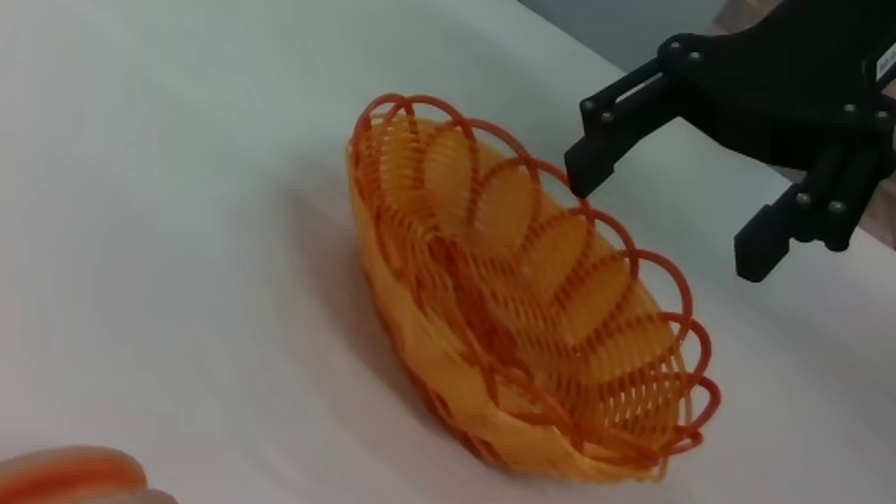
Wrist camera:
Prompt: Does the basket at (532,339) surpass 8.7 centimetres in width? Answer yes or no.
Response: Yes

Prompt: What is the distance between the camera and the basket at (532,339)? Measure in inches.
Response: About 15.6 inches from the camera.

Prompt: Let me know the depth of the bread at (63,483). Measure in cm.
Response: Around 22.3 centimetres.

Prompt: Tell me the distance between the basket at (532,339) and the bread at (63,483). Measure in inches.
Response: The distance is about 8.6 inches.

